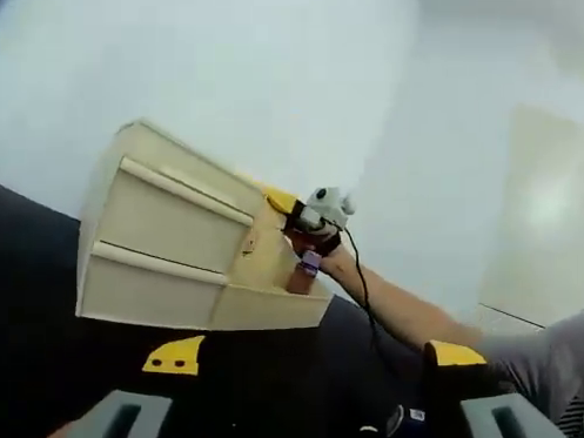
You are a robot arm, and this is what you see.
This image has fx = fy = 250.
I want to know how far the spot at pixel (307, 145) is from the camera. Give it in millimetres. 641 mm.
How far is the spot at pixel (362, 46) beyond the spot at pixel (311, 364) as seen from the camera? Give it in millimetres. 462 mm.
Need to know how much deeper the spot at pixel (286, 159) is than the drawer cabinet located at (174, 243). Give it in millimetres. 426 mm.
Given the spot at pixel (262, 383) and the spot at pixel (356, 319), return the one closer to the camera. The spot at pixel (262, 383).
